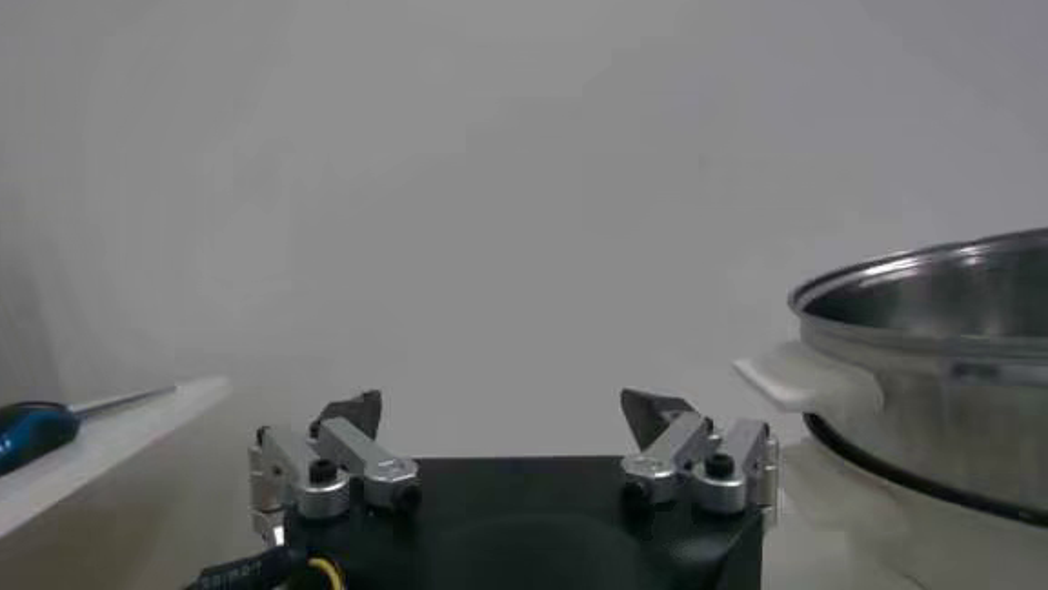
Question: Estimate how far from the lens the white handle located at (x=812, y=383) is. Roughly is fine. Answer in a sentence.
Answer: The depth of the white handle located at (x=812, y=383) is 29 centimetres.

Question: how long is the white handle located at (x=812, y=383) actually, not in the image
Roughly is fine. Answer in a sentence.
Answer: The longest side of the white handle located at (x=812, y=383) is approximately 7 centimetres.

